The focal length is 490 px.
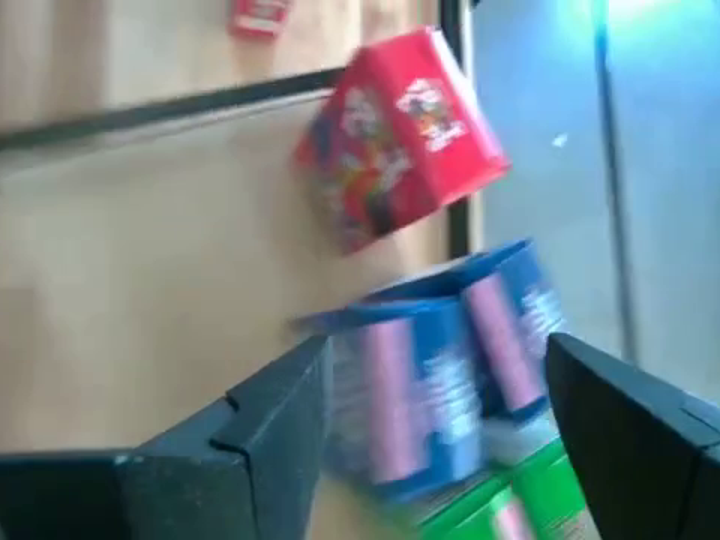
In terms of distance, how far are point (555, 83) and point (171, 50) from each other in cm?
182.4

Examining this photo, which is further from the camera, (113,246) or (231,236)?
(231,236)

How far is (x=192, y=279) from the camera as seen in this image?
10.63 inches

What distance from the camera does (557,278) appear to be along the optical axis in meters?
1.742

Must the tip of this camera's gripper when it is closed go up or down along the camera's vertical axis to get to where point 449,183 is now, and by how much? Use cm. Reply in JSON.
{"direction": "up", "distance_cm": 5.3}

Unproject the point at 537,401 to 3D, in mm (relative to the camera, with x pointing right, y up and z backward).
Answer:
(72, -53, -192)

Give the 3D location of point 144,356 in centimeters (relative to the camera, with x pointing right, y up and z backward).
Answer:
(-10.9, -4.4, -25.6)

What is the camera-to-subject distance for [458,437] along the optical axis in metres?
0.172

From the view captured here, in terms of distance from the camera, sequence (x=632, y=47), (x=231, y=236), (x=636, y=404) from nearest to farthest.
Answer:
(x=636, y=404)
(x=231, y=236)
(x=632, y=47)

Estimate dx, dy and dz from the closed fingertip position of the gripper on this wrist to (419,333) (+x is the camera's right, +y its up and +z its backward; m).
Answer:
(0.002, -0.004, -0.067)

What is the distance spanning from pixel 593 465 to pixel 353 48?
498mm

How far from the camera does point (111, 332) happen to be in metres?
0.252

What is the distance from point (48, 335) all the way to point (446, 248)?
34.2 cm

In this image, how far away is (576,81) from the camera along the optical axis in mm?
1941

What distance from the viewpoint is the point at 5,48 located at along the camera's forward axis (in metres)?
0.386

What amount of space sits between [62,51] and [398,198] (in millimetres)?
340

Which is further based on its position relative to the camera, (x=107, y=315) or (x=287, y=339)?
(x=287, y=339)

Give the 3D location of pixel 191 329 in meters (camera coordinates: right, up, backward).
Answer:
(-0.089, -0.031, -0.266)

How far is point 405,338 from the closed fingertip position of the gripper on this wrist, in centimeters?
6.5

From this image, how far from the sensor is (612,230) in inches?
74.24

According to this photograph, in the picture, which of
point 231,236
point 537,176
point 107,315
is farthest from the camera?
point 537,176

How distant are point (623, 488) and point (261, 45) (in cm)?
48.1

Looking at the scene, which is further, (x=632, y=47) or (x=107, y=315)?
(x=632, y=47)

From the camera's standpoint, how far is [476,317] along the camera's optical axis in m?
0.191

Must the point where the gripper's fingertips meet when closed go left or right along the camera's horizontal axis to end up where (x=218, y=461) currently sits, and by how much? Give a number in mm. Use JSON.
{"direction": "left", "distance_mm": 35}

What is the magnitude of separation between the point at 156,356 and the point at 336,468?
116 mm

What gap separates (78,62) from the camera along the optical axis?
15.89 inches
